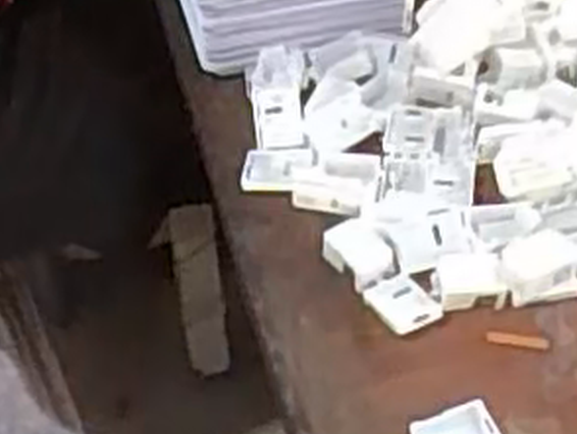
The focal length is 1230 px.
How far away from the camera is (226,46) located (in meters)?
0.535

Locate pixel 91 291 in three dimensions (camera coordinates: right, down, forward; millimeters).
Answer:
(-278, 105, 1736)

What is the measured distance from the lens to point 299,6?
20.80 inches

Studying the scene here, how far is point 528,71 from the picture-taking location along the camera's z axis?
52.9 centimetres

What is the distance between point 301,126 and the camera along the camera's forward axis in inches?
20.12

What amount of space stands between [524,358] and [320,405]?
0.250 feet

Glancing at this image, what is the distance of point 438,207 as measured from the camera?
48.1cm

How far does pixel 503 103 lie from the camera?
1.672 feet

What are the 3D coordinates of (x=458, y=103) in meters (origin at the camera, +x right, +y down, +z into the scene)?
(0.072, -0.048, 0.519)

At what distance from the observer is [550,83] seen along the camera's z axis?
524 mm

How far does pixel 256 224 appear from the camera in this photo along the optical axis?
1.608ft

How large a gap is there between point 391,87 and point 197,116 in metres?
0.085

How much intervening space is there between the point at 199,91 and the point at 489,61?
127 millimetres

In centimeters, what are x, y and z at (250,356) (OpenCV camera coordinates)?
(-4.1, 15.0, 132.1)

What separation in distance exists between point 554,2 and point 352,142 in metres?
0.112

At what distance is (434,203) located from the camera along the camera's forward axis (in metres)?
0.482
